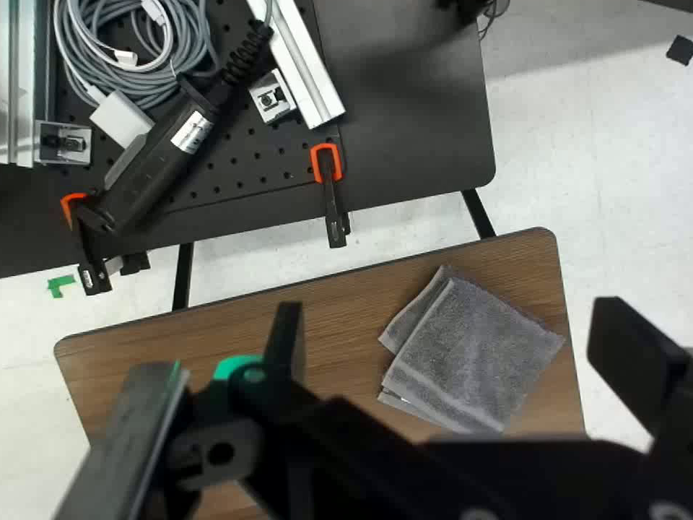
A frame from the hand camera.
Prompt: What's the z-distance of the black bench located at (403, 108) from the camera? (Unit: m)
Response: 0.607 metres

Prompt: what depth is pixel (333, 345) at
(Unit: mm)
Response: 674 millimetres

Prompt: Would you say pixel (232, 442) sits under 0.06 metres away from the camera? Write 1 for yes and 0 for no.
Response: 0

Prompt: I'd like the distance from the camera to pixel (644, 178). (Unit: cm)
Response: 127.2 centimetres

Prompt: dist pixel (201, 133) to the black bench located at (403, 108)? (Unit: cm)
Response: 22.8 centimetres

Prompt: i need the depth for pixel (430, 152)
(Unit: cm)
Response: 61.7 centimetres

